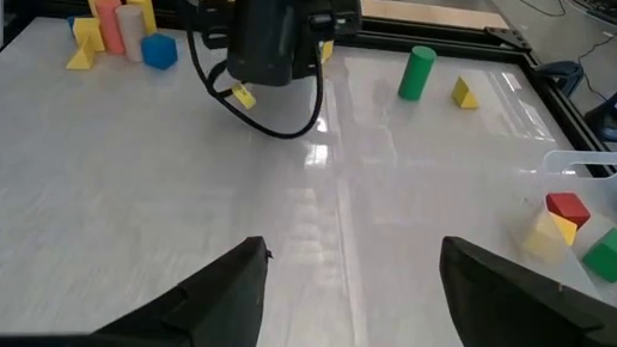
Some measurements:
Copying the photo's arrangement of the green cylinder near (421, 62) and the cube near (615, 254) onto a shelf, which side would the cube near (615, 254) occupy, left or right?
right
If the arm must grab whichever item is horizontally nearer the left edge of the image, which does it take, the cube near (615, 254) or the green cylinder near (421, 62)?
the green cylinder
Suppose the picture is drawn on a screen starting at its top row. Which shows up first, the green cylinder near (421, 62) or the red block near (564, 204)?
the green cylinder
A graduated filter darkens the photo progressively toward its top edge. Which of the red block near (564, 204) or the green cylinder near (421, 62) gets darkened more?
the green cylinder
